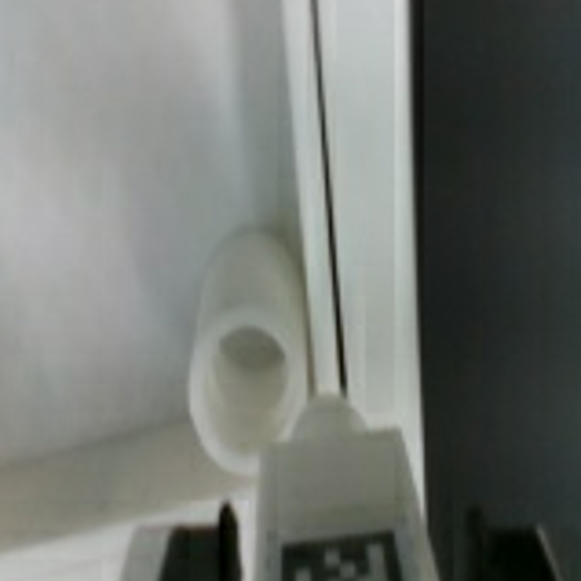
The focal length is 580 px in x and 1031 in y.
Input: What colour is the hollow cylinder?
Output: The hollow cylinder is white.
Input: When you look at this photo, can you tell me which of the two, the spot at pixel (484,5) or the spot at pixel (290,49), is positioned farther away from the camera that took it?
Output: The spot at pixel (484,5)
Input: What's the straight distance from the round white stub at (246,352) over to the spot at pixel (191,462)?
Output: 0.025 meters
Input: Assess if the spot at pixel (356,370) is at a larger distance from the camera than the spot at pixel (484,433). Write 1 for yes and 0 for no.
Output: 0
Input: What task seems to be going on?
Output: Handling a part, possibly for assembly
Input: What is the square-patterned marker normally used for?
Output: It is normally used to help a camera identify and track an object.
